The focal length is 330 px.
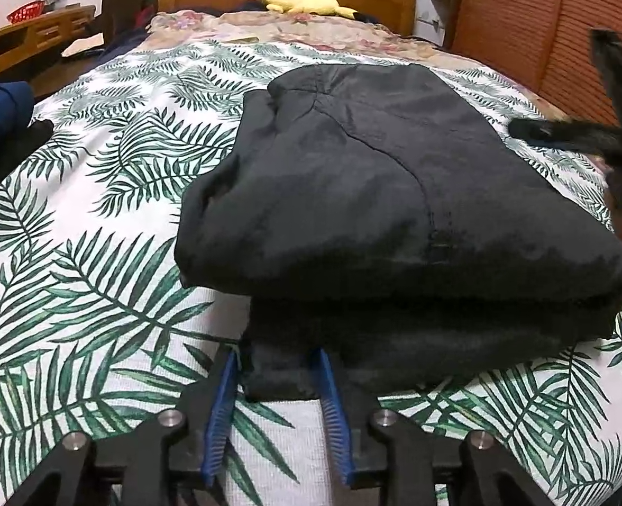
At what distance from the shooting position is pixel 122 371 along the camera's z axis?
0.107 metres

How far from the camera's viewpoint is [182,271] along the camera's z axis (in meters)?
0.096

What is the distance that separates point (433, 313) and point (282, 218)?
72mm

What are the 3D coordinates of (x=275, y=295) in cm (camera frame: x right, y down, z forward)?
(-1.1, 1.4, 10.3)

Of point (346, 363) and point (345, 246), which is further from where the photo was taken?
point (346, 363)

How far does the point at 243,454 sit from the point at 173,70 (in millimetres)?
615

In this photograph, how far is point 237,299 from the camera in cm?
15.0

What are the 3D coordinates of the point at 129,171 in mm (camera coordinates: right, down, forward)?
(-151, -71, 238)

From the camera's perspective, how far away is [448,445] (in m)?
0.069

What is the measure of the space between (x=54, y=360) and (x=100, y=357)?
0.025m

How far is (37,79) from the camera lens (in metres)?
0.851

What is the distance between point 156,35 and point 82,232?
1186mm

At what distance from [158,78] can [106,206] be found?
14.46 inches

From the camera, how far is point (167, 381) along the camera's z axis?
4.28 inches

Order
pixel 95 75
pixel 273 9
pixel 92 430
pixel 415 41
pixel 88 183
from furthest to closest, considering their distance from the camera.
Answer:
1. pixel 415 41
2. pixel 273 9
3. pixel 95 75
4. pixel 88 183
5. pixel 92 430

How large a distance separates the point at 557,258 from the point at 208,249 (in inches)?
5.54

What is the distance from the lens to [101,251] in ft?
0.545

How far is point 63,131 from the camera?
0.291 metres

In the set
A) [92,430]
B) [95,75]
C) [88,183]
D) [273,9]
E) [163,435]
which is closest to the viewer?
[163,435]

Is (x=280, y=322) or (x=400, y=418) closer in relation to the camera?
(x=400, y=418)

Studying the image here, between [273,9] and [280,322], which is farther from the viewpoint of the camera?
[273,9]

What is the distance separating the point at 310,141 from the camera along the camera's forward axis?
0.129 m

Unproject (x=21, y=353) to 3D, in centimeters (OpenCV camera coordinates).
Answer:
(-13.7, 4.6, 10.3)
